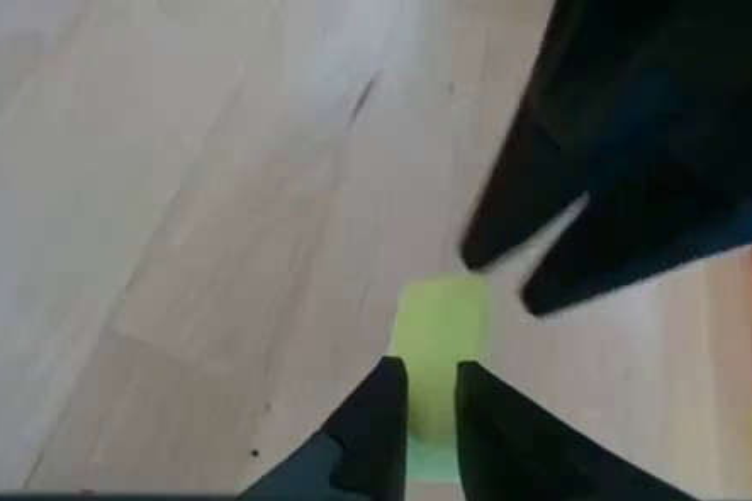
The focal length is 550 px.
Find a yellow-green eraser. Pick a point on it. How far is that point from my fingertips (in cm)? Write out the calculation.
Where the fingertips would meet: pixel (423, 399), depth ≈ 10.9 cm
Yellow-green eraser: pixel (433, 399), depth ≈ 10.6 cm
Ahead = object depth - fingertip depth = 10.6 - 10.9 = -0.3 cm
Right of the fingertips ≈ 0.2 cm
Down from the fingertips ≈ 0.0 cm
Distance = sqrt(ahead^2 + right^2 + down^2) = sqrt((-0.3)^2 + 0.2^2 + 0.0^2) = 0.4 cm
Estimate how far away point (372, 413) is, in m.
0.083
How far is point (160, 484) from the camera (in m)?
0.131
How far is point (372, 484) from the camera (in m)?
0.064
